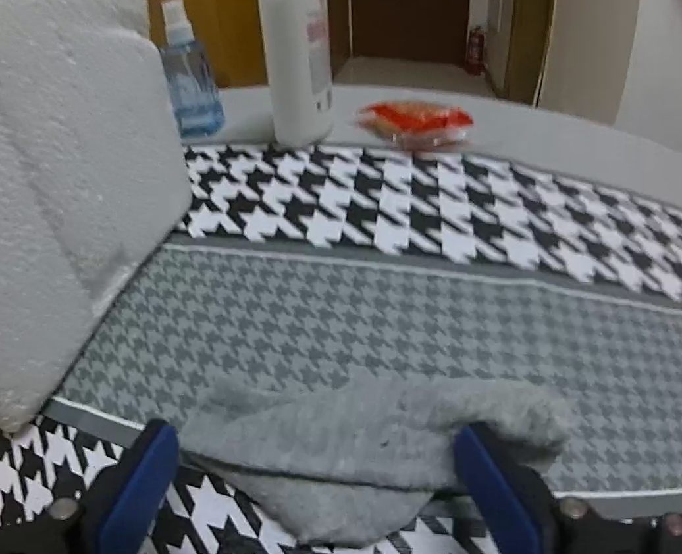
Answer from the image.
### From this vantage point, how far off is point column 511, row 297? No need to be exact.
17cm

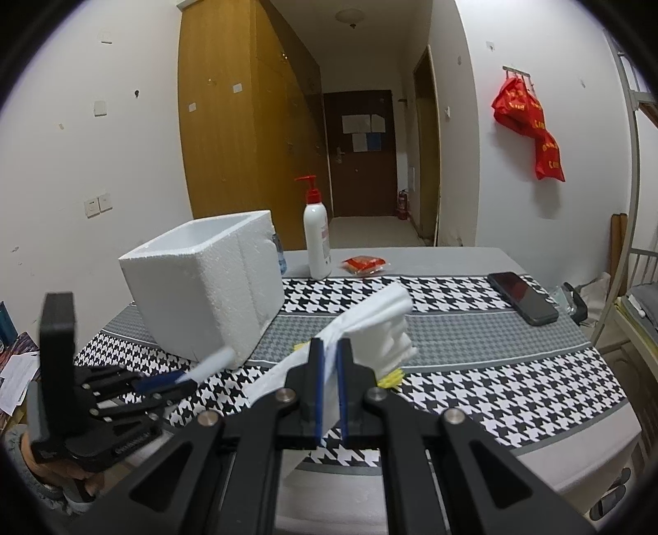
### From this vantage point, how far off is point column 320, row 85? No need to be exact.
281cm

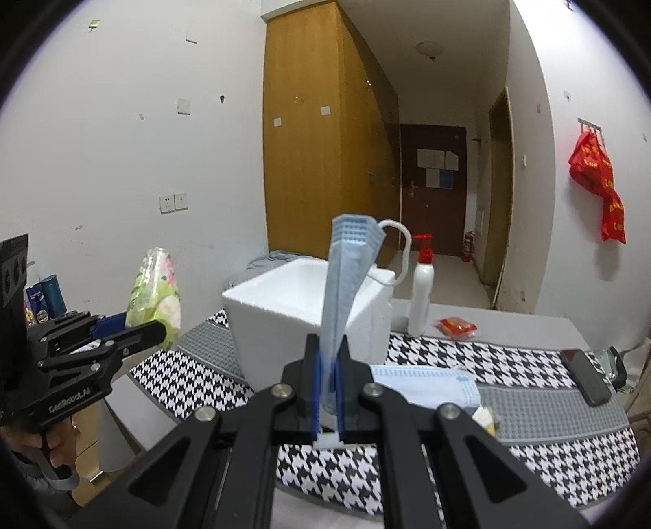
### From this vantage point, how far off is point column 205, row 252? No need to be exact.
122cm

